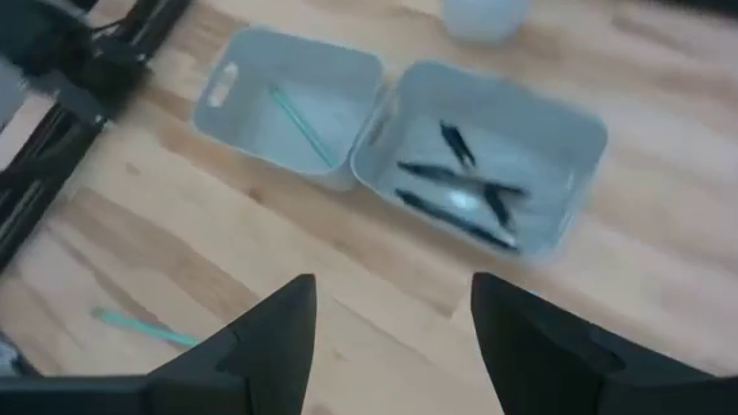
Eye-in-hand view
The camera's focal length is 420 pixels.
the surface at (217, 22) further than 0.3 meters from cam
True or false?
True.
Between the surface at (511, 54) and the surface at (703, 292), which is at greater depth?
Of the two, the surface at (511, 54) and the surface at (703, 292), the farther is the surface at (511, 54).
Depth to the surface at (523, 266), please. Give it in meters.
The surface at (523, 266) appears at a camera distance of 0.407 meters.
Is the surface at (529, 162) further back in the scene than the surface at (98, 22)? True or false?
False.
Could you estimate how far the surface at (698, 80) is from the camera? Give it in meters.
From the lens, the surface at (698, 80) is about 0.421 meters away.
